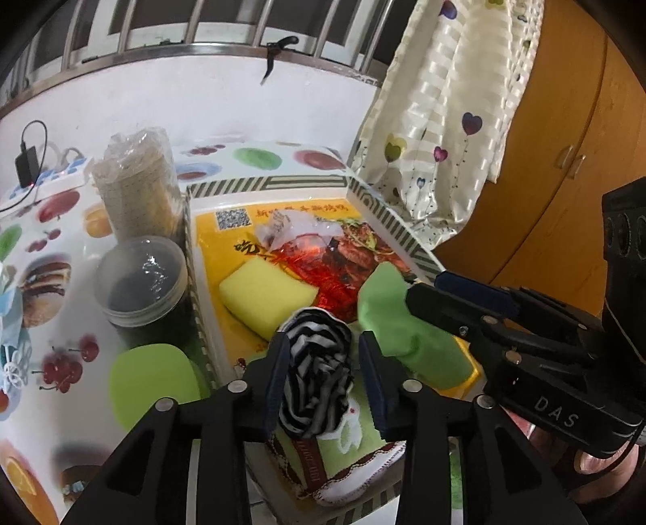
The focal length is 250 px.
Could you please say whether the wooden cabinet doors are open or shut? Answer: Shut
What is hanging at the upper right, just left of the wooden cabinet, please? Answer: A curtain
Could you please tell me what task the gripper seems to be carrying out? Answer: Picking up a bundled cloth
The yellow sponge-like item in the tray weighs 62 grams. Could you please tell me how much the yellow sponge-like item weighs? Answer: 62 grams
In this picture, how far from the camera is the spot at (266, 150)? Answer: around 0.436 metres
